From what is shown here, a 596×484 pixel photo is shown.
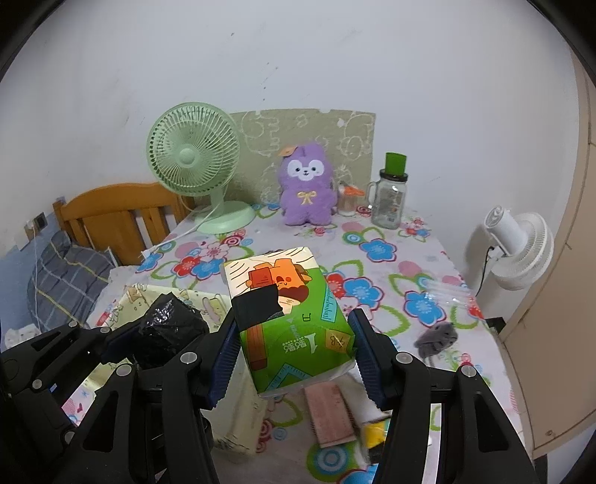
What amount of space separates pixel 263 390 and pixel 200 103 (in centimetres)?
47.0

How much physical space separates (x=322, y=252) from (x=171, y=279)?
0.312m

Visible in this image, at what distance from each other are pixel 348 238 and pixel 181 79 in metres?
0.660

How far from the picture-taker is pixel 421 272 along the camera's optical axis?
40.6 cm

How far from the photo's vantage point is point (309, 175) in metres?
0.532

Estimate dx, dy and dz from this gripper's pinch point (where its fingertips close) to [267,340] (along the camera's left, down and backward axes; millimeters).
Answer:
(13, 0, 36)

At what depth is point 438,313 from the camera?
32.0 centimetres

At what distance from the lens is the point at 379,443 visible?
0.505 feet

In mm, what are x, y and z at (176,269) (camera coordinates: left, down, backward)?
(249, 30, -433)

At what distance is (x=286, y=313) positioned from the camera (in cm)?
10.2

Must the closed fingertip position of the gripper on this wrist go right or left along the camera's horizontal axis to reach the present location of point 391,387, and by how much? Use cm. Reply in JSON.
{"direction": "right", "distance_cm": 3.1}

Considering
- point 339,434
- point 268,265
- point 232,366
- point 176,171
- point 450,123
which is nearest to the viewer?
point 232,366

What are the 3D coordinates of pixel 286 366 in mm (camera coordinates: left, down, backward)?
(4, 46, -87)

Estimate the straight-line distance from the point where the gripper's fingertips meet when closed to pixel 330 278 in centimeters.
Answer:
27.9

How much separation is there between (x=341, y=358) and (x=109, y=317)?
0.268 metres

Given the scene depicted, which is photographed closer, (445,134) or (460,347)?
(460,347)

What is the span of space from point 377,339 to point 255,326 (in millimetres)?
53

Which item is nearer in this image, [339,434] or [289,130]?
[339,434]

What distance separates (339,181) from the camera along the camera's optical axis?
63.2 centimetres

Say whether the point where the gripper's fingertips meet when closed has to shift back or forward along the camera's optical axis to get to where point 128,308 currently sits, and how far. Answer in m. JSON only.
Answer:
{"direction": "forward", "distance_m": 0.103}

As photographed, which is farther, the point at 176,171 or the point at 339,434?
the point at 176,171

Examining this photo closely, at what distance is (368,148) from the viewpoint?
56.8 cm

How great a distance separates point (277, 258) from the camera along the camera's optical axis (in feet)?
0.405

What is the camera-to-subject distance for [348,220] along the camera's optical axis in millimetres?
584

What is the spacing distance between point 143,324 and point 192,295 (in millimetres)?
132

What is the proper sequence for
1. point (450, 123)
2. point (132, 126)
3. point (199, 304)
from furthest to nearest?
point (132, 126) > point (450, 123) > point (199, 304)

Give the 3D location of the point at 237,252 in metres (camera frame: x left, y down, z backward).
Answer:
(0.125, -0.006, -0.478)
